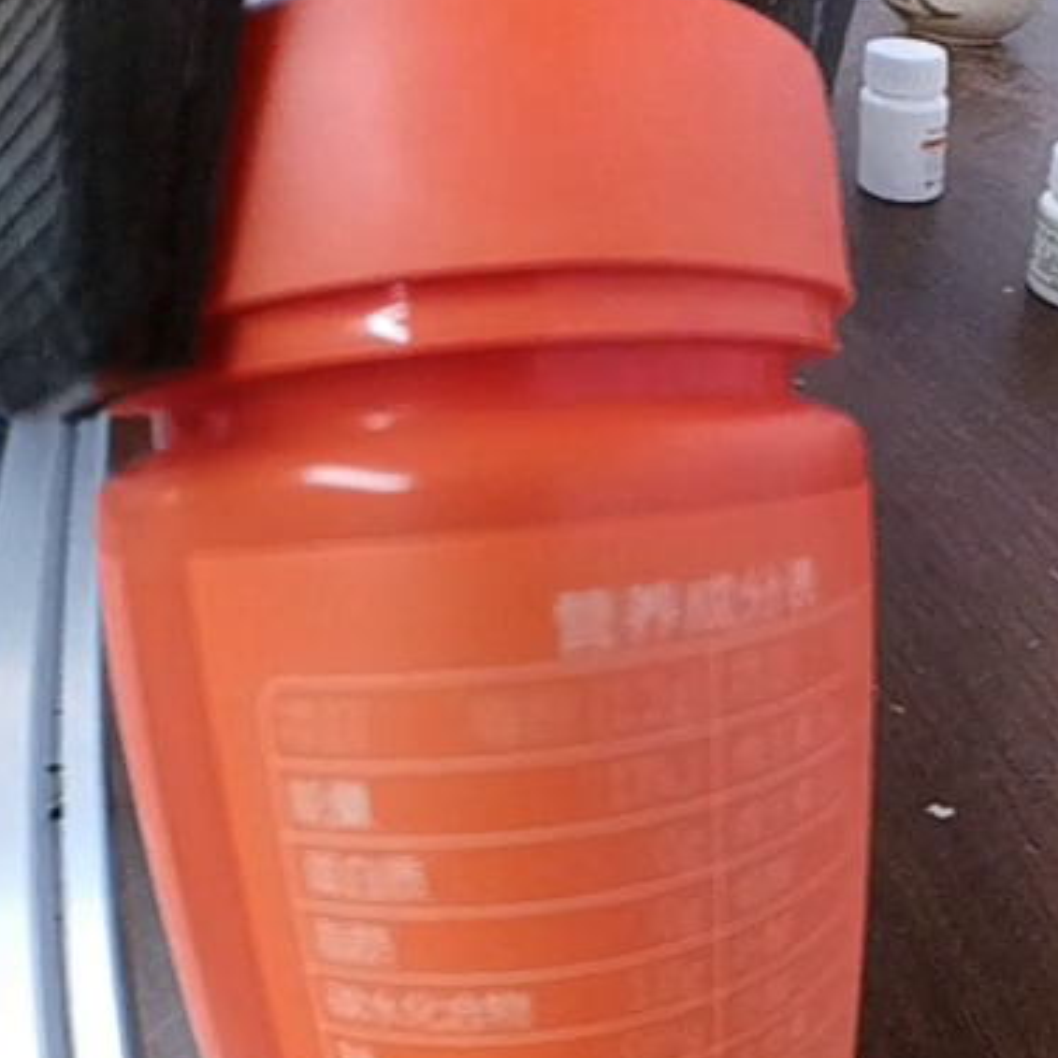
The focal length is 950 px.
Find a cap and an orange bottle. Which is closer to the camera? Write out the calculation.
Cap: at (902, 65), depth ~ 27.7 cm
Orange bottle: at (489, 559), depth ~ 4.4 cm
Comparison: 4.4 < 27.7
Answer: orange bottle
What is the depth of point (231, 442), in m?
0.048
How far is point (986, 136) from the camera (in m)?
0.358
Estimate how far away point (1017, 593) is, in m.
0.194
